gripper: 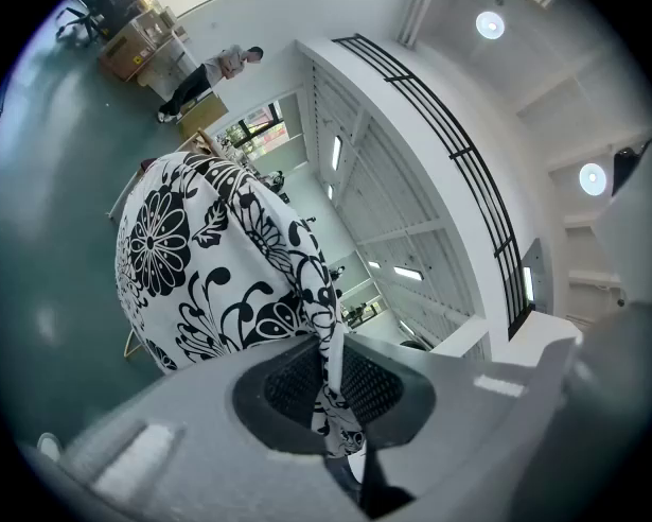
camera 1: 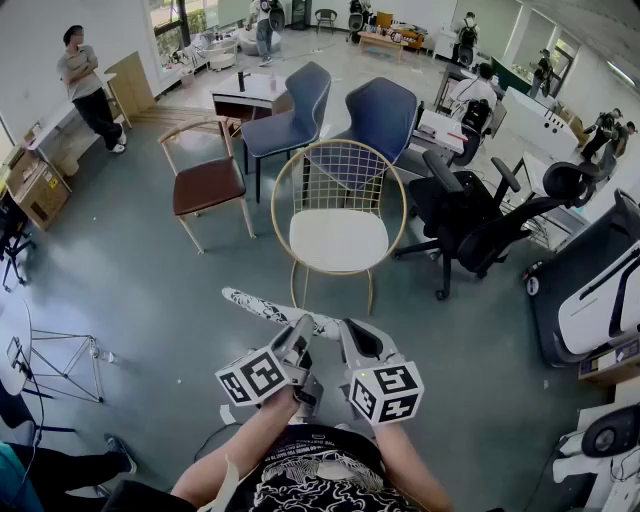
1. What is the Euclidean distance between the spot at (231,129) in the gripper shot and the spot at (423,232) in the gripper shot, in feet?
It comes to 14.9 feet.
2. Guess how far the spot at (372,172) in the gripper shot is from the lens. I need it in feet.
About 9.1 feet from the camera.
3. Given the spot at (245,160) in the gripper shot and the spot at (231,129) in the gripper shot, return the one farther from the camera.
The spot at (245,160) in the gripper shot lies farther out.
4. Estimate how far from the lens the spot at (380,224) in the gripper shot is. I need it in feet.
Somewhere near 13.0 feet.
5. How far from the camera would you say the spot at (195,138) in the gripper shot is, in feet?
2.1 feet or so.
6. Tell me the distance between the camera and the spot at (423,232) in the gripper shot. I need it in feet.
Roughly 7.9 feet from the viewpoint.
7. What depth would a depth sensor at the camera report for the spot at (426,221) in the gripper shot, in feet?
Roughly 7.2 feet.
